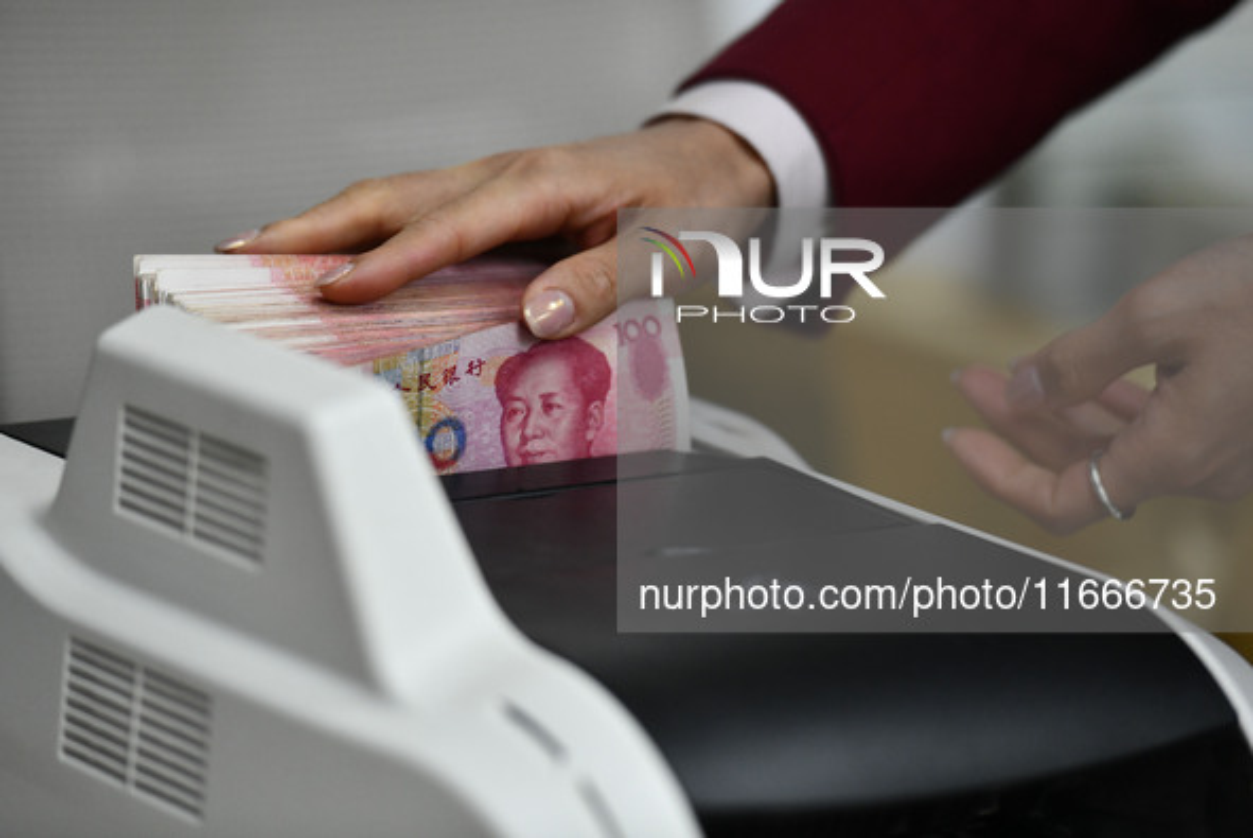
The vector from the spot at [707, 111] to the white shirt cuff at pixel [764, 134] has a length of 2 cm.
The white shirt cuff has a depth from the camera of 67 cm.
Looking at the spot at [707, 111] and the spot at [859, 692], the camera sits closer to the spot at [859, 692].
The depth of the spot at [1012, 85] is 72 cm.
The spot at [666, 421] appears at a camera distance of 59 cm.
